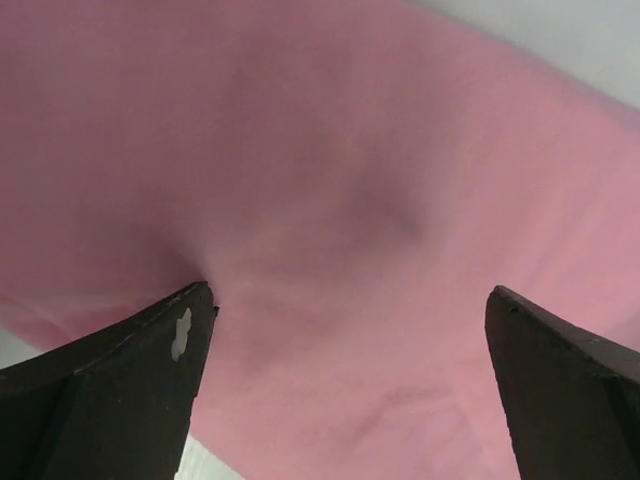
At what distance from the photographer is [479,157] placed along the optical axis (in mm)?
189

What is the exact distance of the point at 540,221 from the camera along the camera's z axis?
0.222 meters

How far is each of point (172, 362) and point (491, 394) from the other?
8.30 inches

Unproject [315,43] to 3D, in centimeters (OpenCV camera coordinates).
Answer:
(-0.1, -6.0, 14.3)

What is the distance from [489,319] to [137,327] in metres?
0.101

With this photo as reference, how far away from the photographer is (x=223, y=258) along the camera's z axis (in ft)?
0.523

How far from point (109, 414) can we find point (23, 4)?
9.5cm

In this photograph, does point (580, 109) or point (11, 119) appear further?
point (580, 109)

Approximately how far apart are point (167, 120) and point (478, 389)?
218 mm

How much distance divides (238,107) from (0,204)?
0.068 meters

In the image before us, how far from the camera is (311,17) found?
13.9cm

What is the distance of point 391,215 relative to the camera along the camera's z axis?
18.2 centimetres

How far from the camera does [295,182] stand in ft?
0.521

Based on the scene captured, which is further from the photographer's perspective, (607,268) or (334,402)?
(607,268)

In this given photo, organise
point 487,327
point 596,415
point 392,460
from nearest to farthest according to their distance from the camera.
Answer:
point 596,415, point 487,327, point 392,460

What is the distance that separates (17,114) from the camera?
0.120 m

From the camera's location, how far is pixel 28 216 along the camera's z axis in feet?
0.426

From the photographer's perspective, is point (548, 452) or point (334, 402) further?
point (334, 402)

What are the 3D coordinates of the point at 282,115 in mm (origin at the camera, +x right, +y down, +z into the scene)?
(-12, -39, 147)

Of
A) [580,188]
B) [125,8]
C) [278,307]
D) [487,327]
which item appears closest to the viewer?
[125,8]

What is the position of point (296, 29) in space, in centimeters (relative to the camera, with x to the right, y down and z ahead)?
(-0.7, -6.3, 13.9)

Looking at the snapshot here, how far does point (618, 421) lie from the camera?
7.2 cm

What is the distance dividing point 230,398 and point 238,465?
0.039 metres
